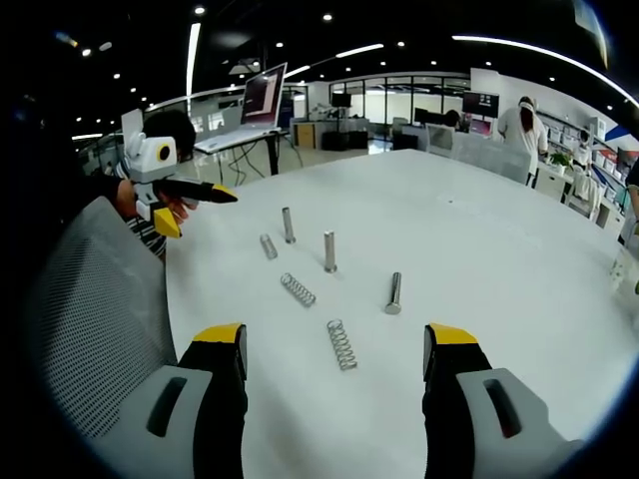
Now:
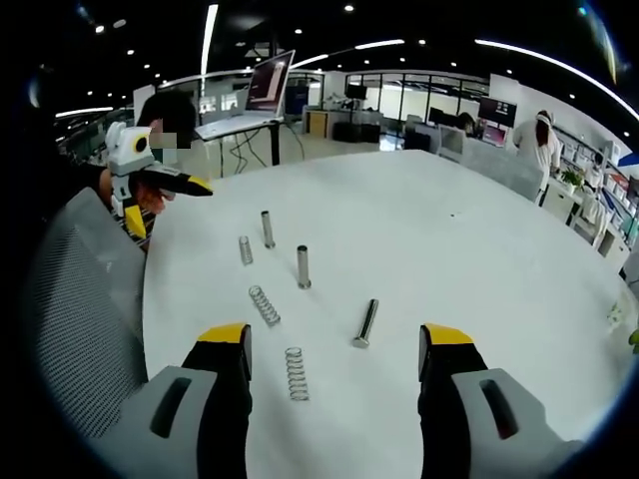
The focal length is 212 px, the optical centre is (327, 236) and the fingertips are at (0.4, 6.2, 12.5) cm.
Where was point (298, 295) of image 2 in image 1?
[326, 278]
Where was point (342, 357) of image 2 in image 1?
[379, 324]
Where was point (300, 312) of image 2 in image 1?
[331, 292]
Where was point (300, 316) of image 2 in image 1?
[332, 296]
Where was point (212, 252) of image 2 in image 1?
[235, 253]
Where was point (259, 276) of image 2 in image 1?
[286, 267]
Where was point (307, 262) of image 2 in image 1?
[333, 248]
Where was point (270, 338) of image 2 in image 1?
[306, 318]
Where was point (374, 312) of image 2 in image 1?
[399, 282]
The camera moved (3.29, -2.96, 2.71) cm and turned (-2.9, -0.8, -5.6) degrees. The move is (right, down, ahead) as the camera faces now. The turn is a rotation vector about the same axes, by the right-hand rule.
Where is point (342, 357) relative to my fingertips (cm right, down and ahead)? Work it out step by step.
Match in image 1: (379, 324)
Lens distortion: too large to triangulate
Depth by eye ≈ 17.6 cm
Right of the camera ≈ 1.4 cm
Down from the camera ≈ 11.5 cm
From the fingertips = (right, down, depth) − fingertips = (1.4, 11.5, 17.6) − (0.4, 6.2, 12.5) = (1.0, 5.3, 5.1) cm
If I closed now, would that point be between the fingertips? no
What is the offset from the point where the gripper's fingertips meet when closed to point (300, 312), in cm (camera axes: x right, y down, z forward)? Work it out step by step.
Match in image 1: (331, 292)
Lens distortion: too large to triangulate
Depth by eye ≈ 21.8 cm
Right of the camera ≈ -3.0 cm
Down from the camera ≈ 8.3 cm
From the fingertips = (right, down, depth) − fingertips = (-3.0, 8.3, 21.8) − (0.4, 6.2, 12.5) = (-3.4, 2.1, 9.3) cm
If I closed now, would that point be between the fingertips? no
